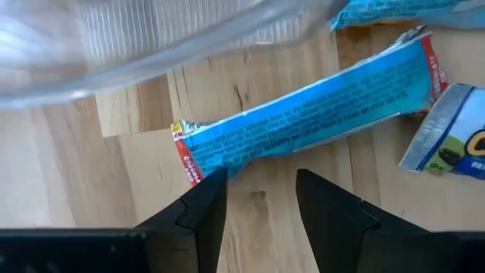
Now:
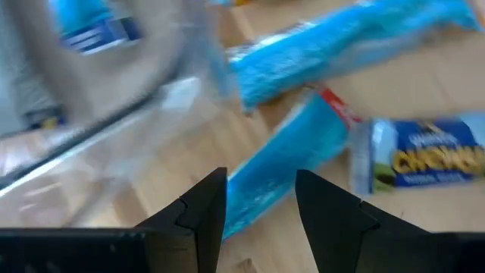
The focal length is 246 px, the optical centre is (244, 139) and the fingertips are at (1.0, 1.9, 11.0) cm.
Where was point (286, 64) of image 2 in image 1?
out of view
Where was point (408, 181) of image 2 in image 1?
[476, 167]
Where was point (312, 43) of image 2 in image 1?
out of view
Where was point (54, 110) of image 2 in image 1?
out of view
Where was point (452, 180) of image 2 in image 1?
out of view
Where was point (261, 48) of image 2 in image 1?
out of view
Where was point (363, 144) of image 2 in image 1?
[446, 112]
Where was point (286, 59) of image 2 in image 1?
out of view
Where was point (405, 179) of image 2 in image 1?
[473, 163]
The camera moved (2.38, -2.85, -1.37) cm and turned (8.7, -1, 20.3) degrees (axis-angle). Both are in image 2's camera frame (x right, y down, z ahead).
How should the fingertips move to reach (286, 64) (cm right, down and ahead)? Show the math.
In image 1: out of view, so can't triangulate
Estimated depth ≈ 12.0 cm
Right of the camera = (x - centre x) * depth / focal length = (286 - 244) * 12.0 / 246 = 2.0 cm
Down from the camera = (y - centre y) * depth / focal length = (64 - 139) * 12.0 / 246 = -3.7 cm
Offset = (right, down, depth) - fingertips = (2.0, -3.7, 12.0) - (1.0, 1.9, 11.0) = (1.0, -5.6, 1.0) cm
Would the fingertips close on that exact spot? no
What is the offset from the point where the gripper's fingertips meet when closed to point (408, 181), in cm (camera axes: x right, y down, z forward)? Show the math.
In image 1: (476, 167)
Lens distortion: small
With the camera's turn undone = (476, 167) rotated by (-8.7, 1, -20.3) degrees = (487, 120)
Disparity in x = 487 - 408 = 79 px
Pixels from centre = 487 - 244 = 243 px
Depth = (focal length * move right - pixels from centre * move ahead) / disparity = (246 * 2.38 - 243 * (-1.37)) / 79 = (585.48 - (-332.91)) / 79 = 918.39 / 79 = 11.6 cm
Right of the camera = (x - centre x) * depth / focal length = (408 - 244) * 11.6 / 246 = 7.7 cm
Down from the camera = (y - centre y) * depth / focal length = (181 - 139) * 11.6 / 246 = 2.0 cm
Offset = (right, down, depth) - fingertips = (7.7, 2.0, 11.6) - (1.0, 1.9, 11.0) = (6.7, 0.1, 0.6) cm
Would the fingertips close on that exact spot? no
